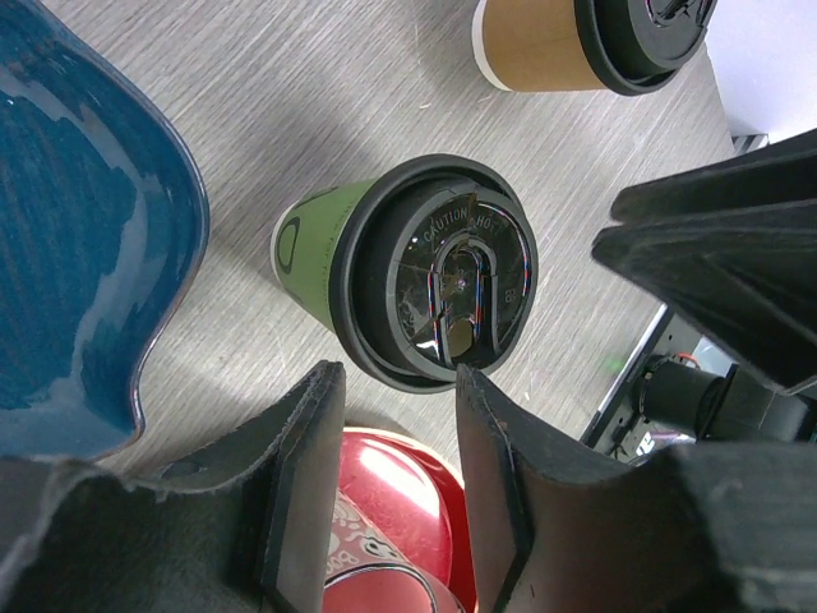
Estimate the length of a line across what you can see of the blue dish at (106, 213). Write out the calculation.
Actual size ~ 15.2 cm
Opposite edges: (104, 61), (104, 454)
Size in the image = 454 - 61 = 393 px
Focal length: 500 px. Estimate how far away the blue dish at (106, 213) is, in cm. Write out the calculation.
Distance = focal length * actual size / size in the image = 500 * 15.2 / 393 = 19.3 cm
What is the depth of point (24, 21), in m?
0.167
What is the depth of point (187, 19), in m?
0.218
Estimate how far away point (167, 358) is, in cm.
24.2
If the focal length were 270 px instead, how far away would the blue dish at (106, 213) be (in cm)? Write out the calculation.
Distance = focal length * actual size / size in the image = 270 * 15.2 / 393 = 10.4 cm
